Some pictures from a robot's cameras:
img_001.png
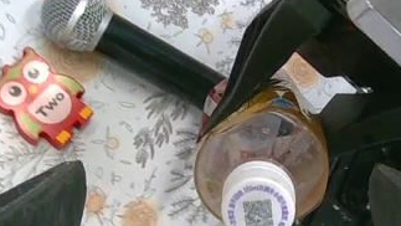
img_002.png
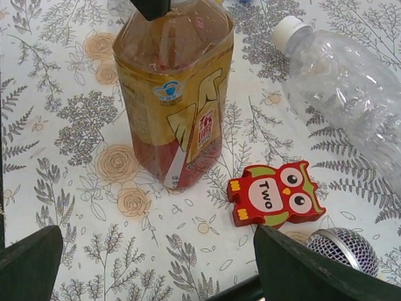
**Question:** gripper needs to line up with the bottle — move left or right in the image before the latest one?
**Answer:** Right

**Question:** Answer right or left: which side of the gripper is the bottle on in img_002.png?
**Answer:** Right

